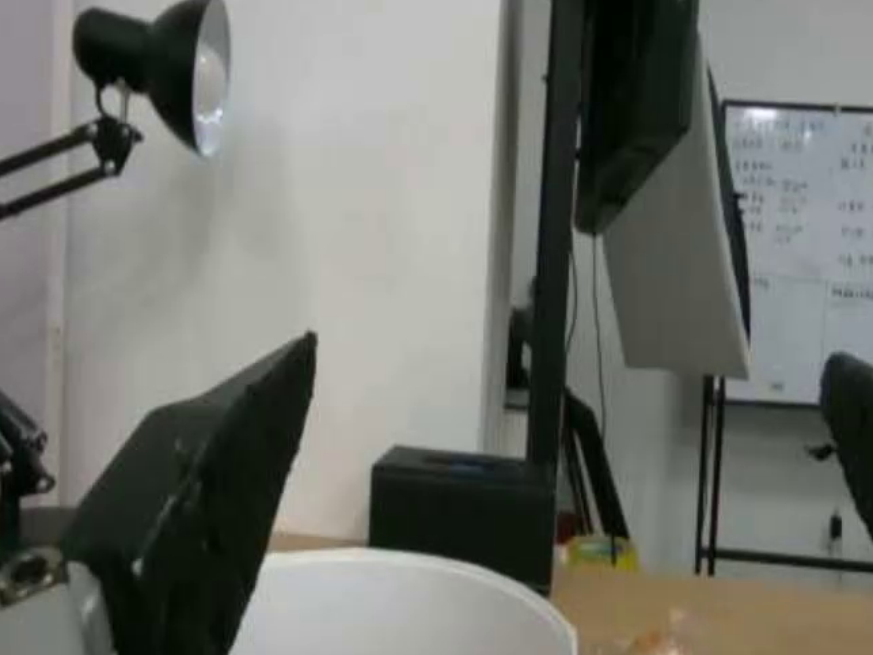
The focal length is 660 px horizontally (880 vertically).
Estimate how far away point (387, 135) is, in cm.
83.2
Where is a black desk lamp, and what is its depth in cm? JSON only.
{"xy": [174, 59], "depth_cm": 63.7}
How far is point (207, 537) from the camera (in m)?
0.089
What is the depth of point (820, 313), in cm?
283.6
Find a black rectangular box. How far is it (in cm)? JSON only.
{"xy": [473, 507], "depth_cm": 70.7}
